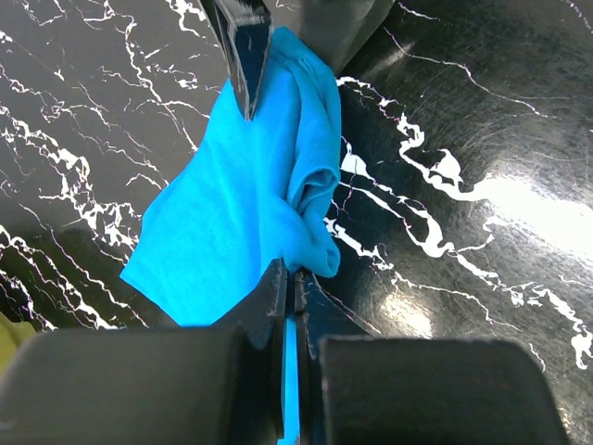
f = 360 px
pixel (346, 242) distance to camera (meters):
0.263
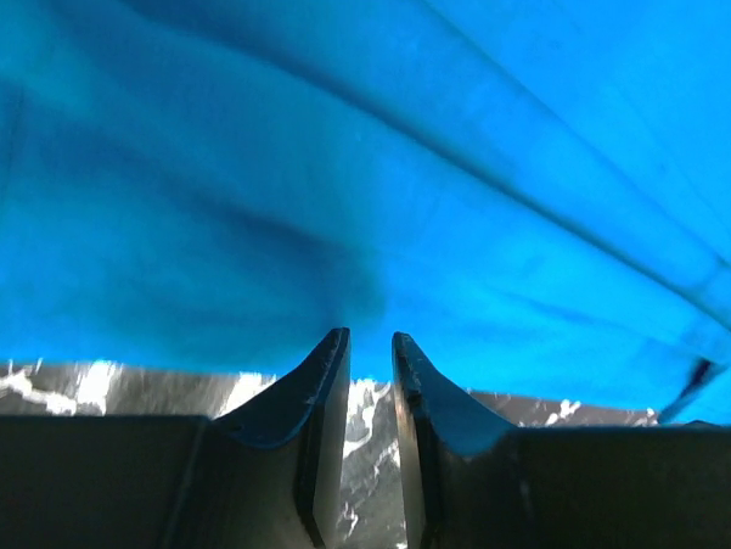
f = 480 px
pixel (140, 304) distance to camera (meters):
0.122
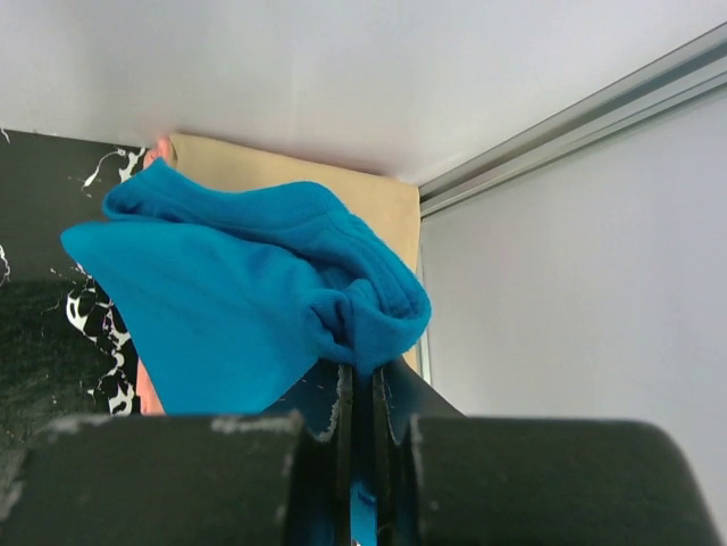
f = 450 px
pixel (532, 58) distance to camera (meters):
0.276
